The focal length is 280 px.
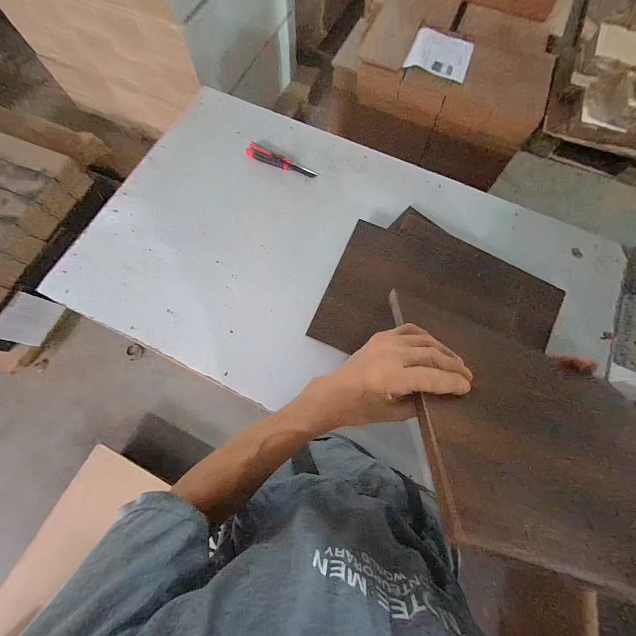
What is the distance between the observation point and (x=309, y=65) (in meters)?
2.22

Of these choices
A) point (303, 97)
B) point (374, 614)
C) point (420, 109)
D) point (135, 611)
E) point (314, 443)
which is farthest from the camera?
point (303, 97)

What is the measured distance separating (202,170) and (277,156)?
201 millimetres

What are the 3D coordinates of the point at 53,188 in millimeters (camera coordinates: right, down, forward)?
(-1177, -577, 1264)

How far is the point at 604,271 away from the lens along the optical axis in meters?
0.69

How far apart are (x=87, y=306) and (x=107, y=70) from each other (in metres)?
1.59

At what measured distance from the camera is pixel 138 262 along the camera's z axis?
26.04 inches

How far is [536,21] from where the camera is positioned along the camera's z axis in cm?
121.7

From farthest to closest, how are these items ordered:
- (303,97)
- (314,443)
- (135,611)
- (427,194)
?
(303,97)
(427,194)
(314,443)
(135,611)

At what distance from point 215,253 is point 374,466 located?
21.90 inches

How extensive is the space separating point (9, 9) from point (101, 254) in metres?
1.65

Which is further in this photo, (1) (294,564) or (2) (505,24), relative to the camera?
(2) (505,24)

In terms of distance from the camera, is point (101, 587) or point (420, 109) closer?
point (101, 587)

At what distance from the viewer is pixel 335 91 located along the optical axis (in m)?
1.29

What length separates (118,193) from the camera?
730 millimetres

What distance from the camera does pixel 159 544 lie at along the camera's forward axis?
230 millimetres

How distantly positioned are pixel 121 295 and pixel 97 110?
1.88m

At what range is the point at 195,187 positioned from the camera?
73.6 cm

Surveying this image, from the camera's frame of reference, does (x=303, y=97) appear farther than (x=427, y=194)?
Yes

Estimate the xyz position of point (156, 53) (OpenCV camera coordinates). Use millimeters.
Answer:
(-688, -1125, 1212)

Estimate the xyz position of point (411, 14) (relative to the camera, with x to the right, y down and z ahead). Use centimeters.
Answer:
(38.2, -124.1, 116.4)

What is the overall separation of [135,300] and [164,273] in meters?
0.09

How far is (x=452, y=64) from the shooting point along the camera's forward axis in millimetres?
1076
